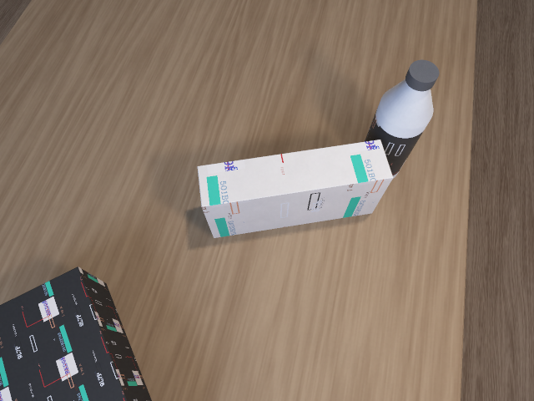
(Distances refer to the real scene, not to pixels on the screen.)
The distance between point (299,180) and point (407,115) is 5.4 inches.
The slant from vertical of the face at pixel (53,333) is 90°.
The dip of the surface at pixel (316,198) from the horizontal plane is 90°.
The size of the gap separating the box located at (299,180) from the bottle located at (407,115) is 0.3 inches.
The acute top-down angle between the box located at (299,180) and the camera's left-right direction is 9°.
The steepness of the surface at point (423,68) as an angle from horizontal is 0°.
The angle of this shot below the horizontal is 65°.
